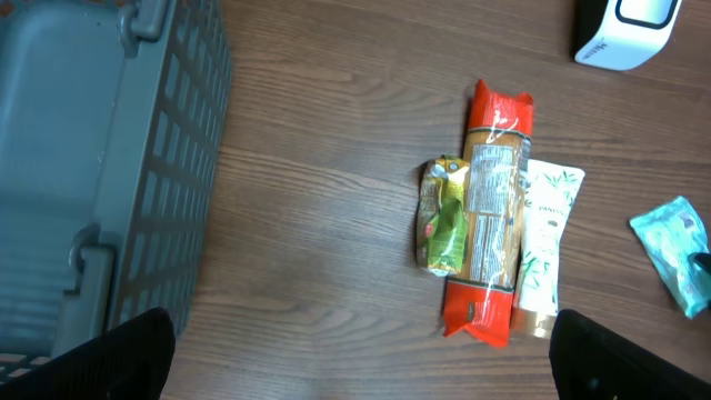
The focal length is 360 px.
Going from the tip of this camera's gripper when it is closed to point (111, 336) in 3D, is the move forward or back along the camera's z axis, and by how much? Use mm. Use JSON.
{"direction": "back", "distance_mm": 18}

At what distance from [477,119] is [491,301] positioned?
0.697 ft

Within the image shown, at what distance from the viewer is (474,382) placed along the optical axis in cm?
43.3

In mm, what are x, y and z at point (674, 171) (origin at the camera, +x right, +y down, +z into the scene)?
(432, -40, 486)

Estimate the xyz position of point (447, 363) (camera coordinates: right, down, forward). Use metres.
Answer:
(0.108, 0.196, 0.432)

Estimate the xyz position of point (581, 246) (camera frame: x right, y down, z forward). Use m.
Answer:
(0.289, 0.058, 0.462)

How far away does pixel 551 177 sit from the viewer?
442 mm

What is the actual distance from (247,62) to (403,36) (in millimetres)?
201

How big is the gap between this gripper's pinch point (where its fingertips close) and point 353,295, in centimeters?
34.2

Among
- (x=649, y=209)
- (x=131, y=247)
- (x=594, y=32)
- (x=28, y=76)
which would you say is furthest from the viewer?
(x=649, y=209)

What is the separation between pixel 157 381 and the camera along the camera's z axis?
0.090 metres

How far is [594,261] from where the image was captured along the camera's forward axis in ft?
1.516

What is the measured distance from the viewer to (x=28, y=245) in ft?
1.225

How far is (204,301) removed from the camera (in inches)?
16.17

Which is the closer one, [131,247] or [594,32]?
[131,247]

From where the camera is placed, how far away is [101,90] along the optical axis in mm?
398

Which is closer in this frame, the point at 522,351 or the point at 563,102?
the point at 522,351

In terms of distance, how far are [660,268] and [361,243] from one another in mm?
393

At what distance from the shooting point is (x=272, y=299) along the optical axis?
41.8cm

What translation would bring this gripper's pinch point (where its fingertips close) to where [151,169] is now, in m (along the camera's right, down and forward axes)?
(-0.112, -0.051, 0.102)

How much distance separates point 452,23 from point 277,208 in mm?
330

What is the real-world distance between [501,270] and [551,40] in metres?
0.323

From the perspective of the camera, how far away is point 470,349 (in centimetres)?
43.6

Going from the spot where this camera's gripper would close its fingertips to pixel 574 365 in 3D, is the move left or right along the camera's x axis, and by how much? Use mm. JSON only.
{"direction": "right", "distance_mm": 48}

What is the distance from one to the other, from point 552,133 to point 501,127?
102mm

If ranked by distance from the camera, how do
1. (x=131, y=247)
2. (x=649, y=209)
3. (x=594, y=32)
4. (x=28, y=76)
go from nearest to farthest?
1. (x=131, y=247)
2. (x=28, y=76)
3. (x=594, y=32)
4. (x=649, y=209)
